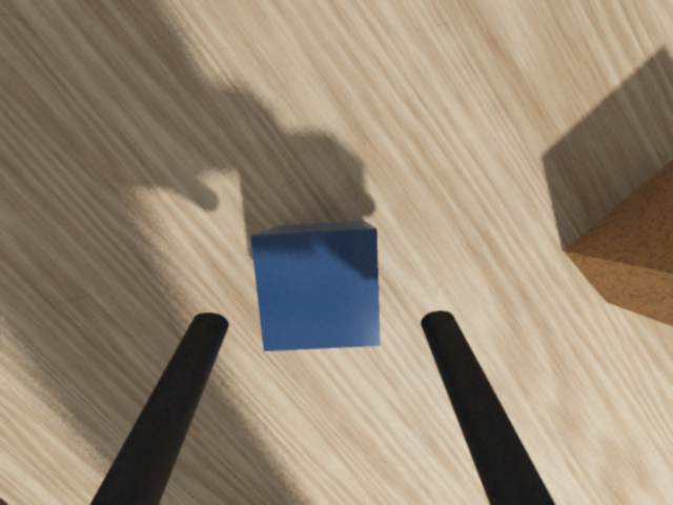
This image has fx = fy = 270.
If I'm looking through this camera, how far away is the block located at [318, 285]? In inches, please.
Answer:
about 4.7 inches
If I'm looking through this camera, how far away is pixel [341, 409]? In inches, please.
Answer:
about 7.6 inches
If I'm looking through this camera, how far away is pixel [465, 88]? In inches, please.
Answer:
about 6.1 inches
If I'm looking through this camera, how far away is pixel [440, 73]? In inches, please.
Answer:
about 6.0 inches
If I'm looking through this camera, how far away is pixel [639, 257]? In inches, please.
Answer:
about 5.1 inches
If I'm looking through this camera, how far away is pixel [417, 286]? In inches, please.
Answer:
about 6.9 inches
